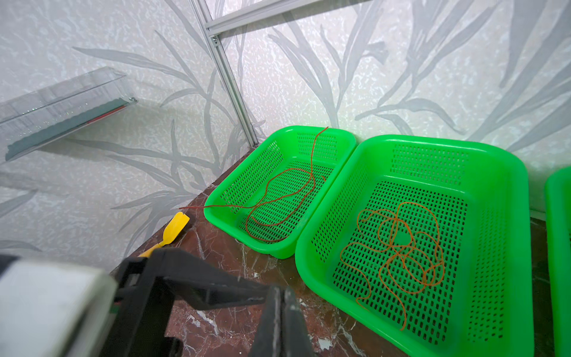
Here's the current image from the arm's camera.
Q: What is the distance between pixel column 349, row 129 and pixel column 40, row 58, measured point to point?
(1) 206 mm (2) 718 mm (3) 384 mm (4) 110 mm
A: (2) 718 mm
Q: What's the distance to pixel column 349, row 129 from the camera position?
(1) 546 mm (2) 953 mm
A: (1) 546 mm
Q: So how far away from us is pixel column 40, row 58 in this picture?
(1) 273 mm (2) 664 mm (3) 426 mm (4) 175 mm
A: (3) 426 mm
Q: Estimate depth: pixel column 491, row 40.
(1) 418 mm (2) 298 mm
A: (2) 298 mm
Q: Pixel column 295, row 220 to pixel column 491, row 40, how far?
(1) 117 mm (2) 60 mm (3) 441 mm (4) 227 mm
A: (3) 441 mm
